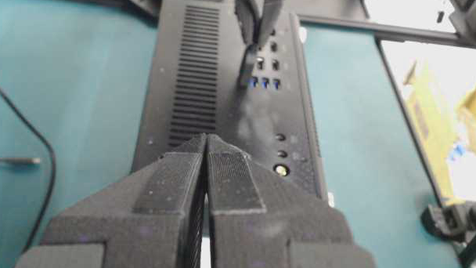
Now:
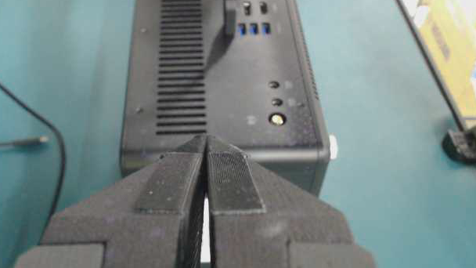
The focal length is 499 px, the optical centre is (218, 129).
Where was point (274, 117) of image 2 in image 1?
[278, 167]
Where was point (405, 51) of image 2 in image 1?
[393, 124]
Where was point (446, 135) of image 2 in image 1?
[426, 209]
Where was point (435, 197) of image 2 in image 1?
[411, 267]
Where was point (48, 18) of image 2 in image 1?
[56, 44]
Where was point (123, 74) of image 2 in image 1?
[123, 108]
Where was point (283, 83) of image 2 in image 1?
[289, 137]
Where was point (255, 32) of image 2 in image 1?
[266, 86]
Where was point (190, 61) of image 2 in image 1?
[203, 104]
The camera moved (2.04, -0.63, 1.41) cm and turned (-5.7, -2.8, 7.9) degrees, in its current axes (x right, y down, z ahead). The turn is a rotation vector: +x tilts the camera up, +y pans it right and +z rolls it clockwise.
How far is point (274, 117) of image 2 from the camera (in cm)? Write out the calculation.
In image 1: (278, 167)
Lens distortion: small
Corrected for the turn = (278, 167) rotated by (5.7, 2.8, -7.9) degrees = (304, 107)
Disparity in x = 304 - 274 = 30 px
Pixels from centre = 304 - 218 = 86 px
Depth = (focal length · move right - pixels from centre · move ahead) / disparity = (499 · 2.04 - 86 · 1.41) / 30 = (1017.96 - 121.26) / 30 = 896.7 / 30 = 29.9 cm
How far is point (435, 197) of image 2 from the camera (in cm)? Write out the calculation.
In image 1: (411, 267)
Lens distortion: small
Corrected for the turn = (411, 267) rotated by (5.7, 2.8, -7.9) degrees = (449, 188)
Disparity in x = 449 - 435 = 14 px
Pixels from centre = 449 - 218 = 231 px
Depth = (focal length · move right - pixels from centre · move ahead) / disparity = (499 · 2.04 - 231 · 1.41) / 14 = (1017.96 - 325.71) / 14 = 692.25 / 14 = 49.4 cm
